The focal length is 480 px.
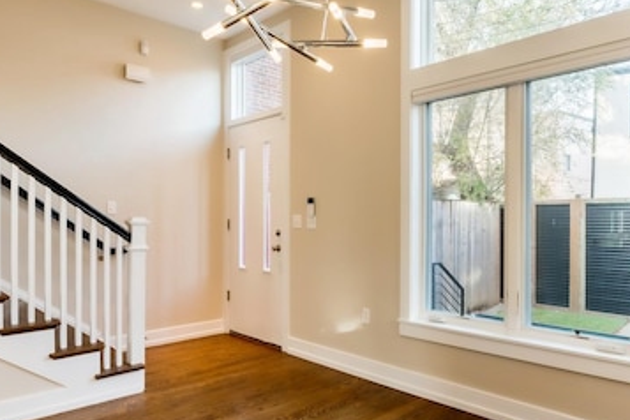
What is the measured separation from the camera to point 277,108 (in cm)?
443

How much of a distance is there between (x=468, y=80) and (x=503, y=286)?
1.30 metres

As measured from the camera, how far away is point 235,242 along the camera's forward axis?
496 centimetres

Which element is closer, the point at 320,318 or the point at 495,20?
the point at 495,20

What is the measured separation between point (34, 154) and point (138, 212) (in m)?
0.95

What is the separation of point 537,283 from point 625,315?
1.58 ft

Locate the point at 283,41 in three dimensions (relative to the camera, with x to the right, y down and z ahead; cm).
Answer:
(-12, -70, 204)

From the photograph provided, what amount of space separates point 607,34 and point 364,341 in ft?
8.28

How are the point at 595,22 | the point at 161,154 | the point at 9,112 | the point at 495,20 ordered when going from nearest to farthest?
the point at 595,22 < the point at 495,20 < the point at 9,112 < the point at 161,154

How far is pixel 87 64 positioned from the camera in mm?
4252

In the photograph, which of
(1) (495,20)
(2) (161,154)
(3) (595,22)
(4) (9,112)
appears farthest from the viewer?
(2) (161,154)

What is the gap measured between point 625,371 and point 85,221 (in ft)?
12.5

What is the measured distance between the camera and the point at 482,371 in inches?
113

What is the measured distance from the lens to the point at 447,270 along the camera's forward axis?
10.6ft

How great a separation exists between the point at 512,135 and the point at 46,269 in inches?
118

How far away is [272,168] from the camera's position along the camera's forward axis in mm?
4506

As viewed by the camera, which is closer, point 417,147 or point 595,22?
point 595,22

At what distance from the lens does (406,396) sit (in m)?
3.21

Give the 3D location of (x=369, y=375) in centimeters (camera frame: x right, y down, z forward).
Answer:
(42, 125, 353)

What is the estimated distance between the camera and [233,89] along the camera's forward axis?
198 inches

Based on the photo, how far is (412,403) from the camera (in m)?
3.08

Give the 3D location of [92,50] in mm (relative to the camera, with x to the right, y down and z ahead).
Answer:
(-1889, -1362, 4283)

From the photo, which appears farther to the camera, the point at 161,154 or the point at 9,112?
the point at 161,154
